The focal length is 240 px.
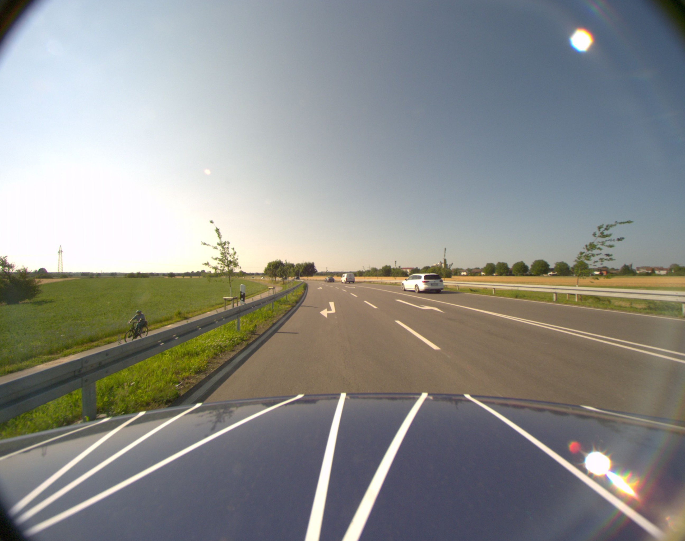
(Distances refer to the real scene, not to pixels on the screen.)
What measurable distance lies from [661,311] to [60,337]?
27.3m

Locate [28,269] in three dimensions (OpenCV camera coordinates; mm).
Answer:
(-44859, -469, 34245)

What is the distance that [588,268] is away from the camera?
14.1 m

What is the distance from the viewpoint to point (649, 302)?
25.6 feet

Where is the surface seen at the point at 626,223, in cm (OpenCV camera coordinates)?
(1494, -264, 1271)

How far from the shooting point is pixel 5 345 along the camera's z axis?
12.0m

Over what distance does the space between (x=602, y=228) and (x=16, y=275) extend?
63.1 meters

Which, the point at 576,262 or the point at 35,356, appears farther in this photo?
the point at 576,262

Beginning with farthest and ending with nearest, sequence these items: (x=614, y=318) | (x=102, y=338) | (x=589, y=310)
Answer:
1. (x=102, y=338)
2. (x=589, y=310)
3. (x=614, y=318)

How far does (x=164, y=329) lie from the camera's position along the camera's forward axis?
17.4 m

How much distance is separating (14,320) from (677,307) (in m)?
38.7

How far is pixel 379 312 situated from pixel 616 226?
14370mm

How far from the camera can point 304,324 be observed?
8.22 meters

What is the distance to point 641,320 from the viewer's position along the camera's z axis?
24.4ft

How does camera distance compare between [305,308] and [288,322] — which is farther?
[305,308]

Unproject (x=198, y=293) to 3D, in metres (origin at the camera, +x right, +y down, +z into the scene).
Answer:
(-27.65, 3.85, 45.91)

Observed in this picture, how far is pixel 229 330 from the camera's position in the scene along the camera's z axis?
6.87m

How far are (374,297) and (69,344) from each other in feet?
55.4

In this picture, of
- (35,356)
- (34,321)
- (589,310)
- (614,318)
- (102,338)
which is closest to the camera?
(614,318)

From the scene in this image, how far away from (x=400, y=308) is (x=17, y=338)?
21813mm

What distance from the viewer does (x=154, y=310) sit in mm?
24954

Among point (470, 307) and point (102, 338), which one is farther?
point (102, 338)

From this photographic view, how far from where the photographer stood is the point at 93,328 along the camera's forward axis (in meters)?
16.4
